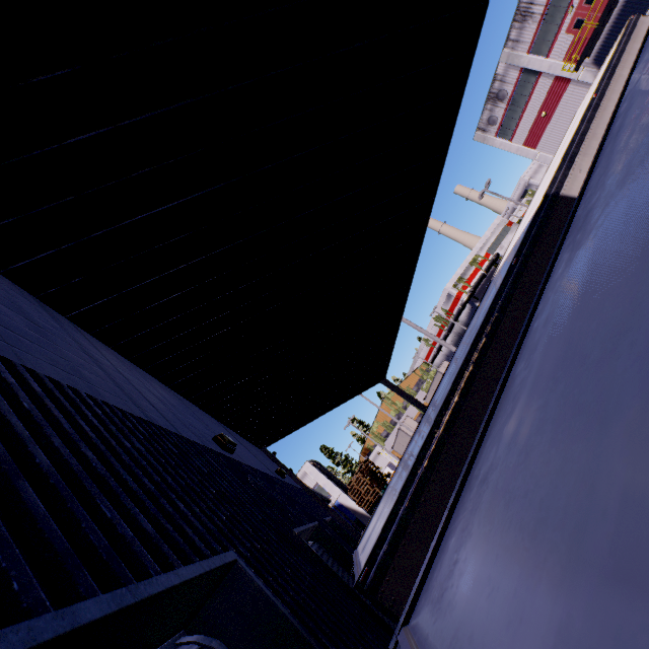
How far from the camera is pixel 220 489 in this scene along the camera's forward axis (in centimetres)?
285

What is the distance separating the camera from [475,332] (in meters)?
5.21

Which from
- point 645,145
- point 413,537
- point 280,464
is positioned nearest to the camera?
point 645,145

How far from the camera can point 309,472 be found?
1419 inches

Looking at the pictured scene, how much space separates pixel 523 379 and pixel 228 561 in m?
1.65

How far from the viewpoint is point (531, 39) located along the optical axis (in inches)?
1190

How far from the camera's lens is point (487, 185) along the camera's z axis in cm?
3431

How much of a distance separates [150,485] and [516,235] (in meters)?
8.78

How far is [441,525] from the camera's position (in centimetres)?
152

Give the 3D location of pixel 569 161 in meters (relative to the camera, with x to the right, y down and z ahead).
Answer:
(4.68, -3.11, 6.20)

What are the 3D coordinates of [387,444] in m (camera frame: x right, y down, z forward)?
(12.48, 23.67, 63.91)

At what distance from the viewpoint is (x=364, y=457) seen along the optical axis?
61.9 metres

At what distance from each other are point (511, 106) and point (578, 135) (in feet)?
124

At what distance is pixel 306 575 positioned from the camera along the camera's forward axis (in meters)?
2.59

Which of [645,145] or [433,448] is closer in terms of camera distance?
[645,145]

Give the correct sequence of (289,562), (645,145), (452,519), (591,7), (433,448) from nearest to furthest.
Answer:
(452,519)
(645,145)
(289,562)
(433,448)
(591,7)

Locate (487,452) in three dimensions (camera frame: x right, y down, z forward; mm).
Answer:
(759, 598, 1514)

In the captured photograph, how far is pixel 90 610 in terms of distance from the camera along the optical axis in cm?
74

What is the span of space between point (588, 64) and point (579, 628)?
144ft

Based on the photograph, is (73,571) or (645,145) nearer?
(73,571)

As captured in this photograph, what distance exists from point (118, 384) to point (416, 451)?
371cm

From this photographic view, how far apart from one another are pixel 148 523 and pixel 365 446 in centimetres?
6757
